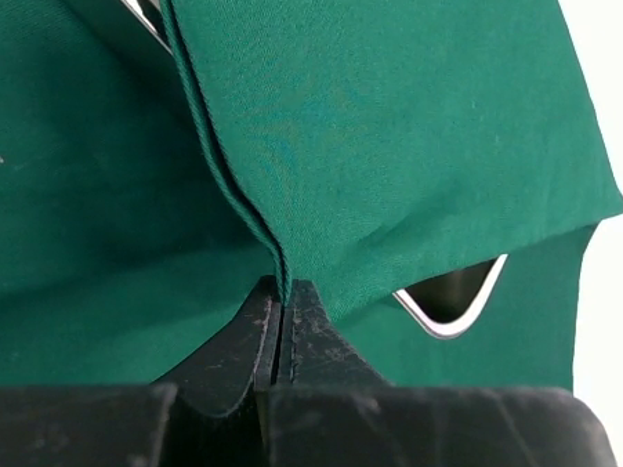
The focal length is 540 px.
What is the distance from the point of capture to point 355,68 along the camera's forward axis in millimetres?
179

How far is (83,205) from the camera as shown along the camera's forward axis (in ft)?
0.52

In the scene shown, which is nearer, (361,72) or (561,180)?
(361,72)

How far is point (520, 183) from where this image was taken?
0.803ft

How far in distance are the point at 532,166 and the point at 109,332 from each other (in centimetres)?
19.7

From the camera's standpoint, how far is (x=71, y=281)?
0.16m

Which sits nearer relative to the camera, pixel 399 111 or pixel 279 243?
pixel 279 243

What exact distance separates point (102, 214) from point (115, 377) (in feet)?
0.17

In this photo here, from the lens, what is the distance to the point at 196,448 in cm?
4.6

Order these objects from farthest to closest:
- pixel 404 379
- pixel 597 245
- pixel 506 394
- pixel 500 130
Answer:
pixel 597 245, pixel 404 379, pixel 500 130, pixel 506 394

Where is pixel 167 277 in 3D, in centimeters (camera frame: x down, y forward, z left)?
(1.4, 18.0, 4.8)

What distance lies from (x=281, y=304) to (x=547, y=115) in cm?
20.2

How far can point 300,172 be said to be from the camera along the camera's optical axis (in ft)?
0.53

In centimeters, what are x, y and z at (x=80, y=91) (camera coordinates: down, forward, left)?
(-4.1, 15.4, 6.7)

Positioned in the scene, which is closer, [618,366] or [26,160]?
[26,160]

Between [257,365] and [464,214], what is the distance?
0.490 ft

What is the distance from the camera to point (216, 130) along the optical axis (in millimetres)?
141

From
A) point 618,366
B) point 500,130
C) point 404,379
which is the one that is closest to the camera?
point 500,130

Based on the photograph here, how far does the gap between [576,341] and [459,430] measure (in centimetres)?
45.0

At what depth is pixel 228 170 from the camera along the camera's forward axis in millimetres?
142

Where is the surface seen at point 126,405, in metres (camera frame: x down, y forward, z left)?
(0.010, 0.033, 0.011)

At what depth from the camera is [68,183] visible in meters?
0.15

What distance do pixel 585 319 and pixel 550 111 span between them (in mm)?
236
